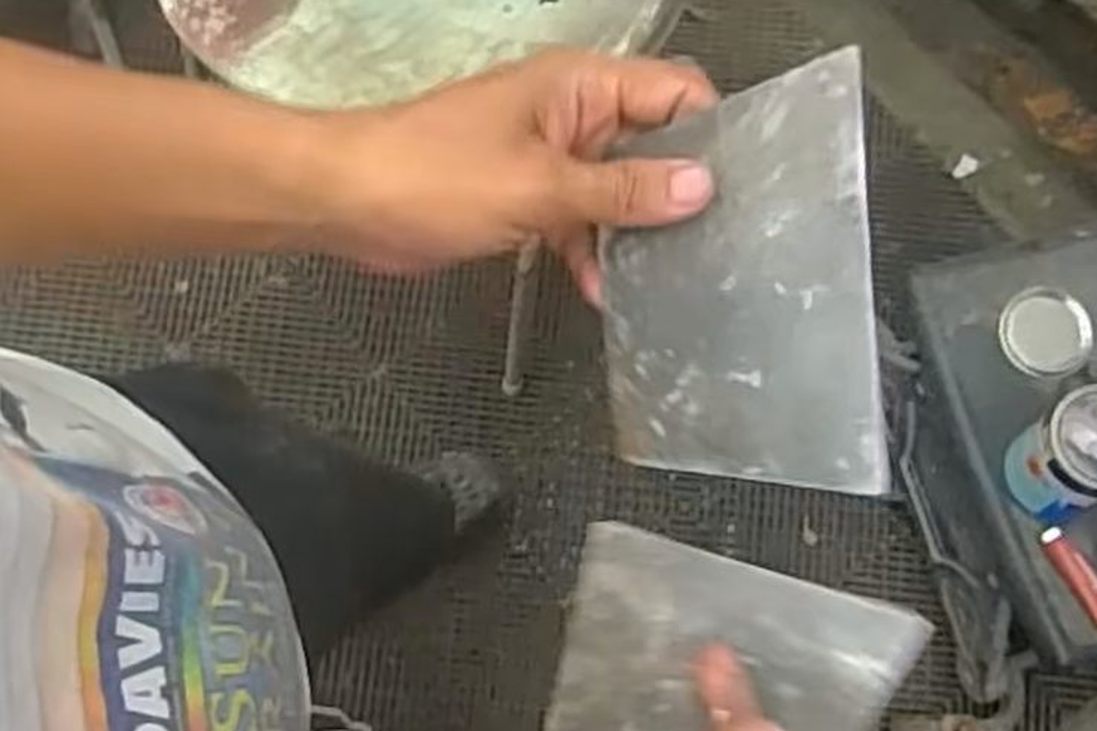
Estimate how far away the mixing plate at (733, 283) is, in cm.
40.6
